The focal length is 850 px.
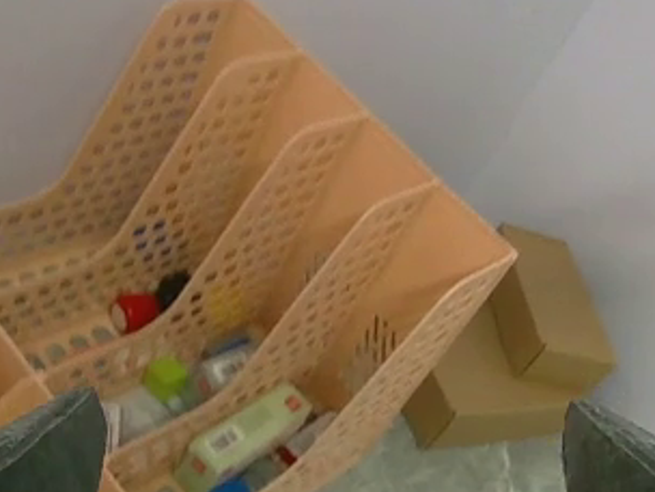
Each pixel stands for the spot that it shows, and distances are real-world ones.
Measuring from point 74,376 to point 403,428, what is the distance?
33.1cm

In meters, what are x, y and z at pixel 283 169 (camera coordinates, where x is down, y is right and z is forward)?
(-0.056, -0.032, 0.631)

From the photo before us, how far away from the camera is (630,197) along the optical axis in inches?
36.94

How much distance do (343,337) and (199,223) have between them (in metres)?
0.166

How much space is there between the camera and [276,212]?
0.674 meters

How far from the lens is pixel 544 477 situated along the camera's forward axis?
847 mm

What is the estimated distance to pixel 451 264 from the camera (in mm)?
643

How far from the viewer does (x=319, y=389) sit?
2.531ft

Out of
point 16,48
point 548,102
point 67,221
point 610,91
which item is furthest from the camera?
point 548,102

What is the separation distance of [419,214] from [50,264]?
1.114ft

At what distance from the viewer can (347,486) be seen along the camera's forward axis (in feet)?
2.432

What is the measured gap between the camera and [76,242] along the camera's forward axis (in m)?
0.781

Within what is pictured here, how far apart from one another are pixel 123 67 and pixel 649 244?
58.5 centimetres

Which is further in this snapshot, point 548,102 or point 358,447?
point 548,102

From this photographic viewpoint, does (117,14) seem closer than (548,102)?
Yes

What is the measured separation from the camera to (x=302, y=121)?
0.703 m

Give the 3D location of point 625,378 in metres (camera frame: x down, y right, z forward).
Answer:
(0.154, 0.345, 0.962)

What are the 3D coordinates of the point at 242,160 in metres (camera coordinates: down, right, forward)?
(-0.072, -0.073, 0.738)

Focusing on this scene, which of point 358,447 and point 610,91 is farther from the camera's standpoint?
point 610,91

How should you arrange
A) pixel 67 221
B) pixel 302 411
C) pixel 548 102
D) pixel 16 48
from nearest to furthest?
pixel 16 48, pixel 302 411, pixel 67 221, pixel 548 102

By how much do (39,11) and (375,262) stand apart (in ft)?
1.025

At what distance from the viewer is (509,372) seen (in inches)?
33.24

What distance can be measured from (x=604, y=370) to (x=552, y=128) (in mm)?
313
